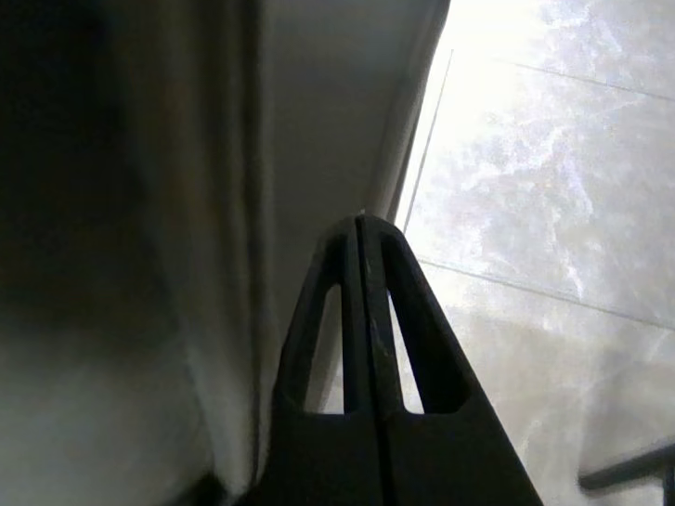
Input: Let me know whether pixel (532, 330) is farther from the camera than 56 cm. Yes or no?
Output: yes
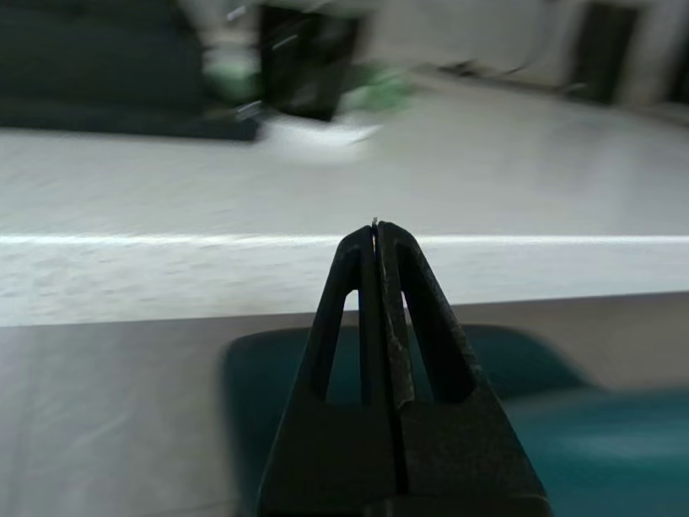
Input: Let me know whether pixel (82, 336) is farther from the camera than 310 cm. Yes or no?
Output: no
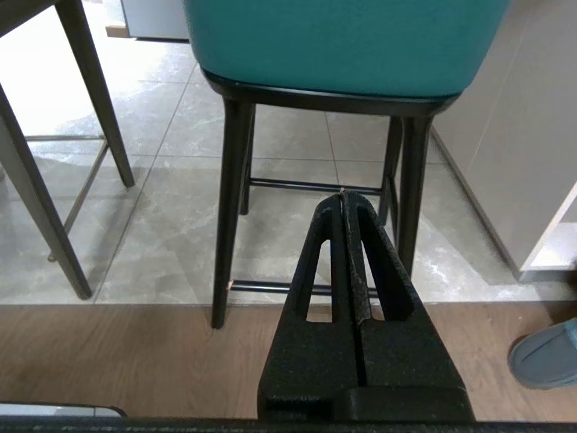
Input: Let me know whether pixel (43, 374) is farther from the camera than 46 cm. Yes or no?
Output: yes
